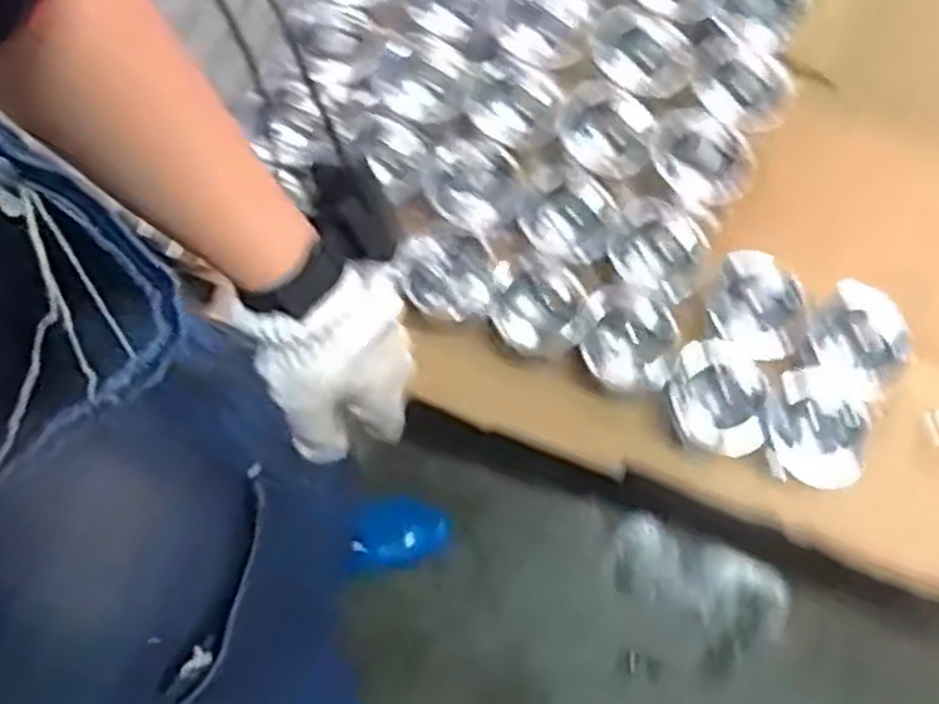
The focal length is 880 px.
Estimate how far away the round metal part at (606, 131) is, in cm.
92.4
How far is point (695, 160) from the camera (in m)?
0.908
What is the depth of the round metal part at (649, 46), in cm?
95.1
